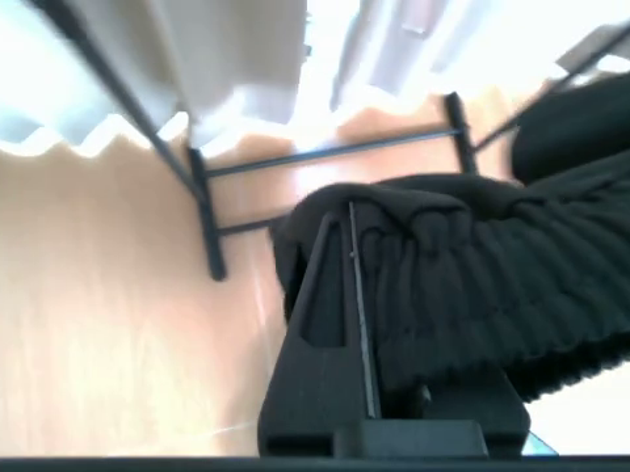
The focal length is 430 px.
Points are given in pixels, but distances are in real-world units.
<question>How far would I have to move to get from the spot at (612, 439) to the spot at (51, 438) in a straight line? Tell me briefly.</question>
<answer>Approximately 1471 millimetres.</answer>
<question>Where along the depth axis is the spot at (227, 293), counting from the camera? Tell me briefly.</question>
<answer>The depth is 1146 millimetres.</answer>
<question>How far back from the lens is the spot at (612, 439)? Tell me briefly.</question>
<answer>I'd say 1152 millimetres.</answer>
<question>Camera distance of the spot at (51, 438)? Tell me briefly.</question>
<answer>About 1060 millimetres.</answer>
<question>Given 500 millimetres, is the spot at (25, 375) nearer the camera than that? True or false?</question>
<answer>false</answer>
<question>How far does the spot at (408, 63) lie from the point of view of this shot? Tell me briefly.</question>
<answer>1045 millimetres, roughly.</answer>
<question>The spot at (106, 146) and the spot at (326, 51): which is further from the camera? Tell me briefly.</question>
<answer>I think the spot at (106, 146).</answer>
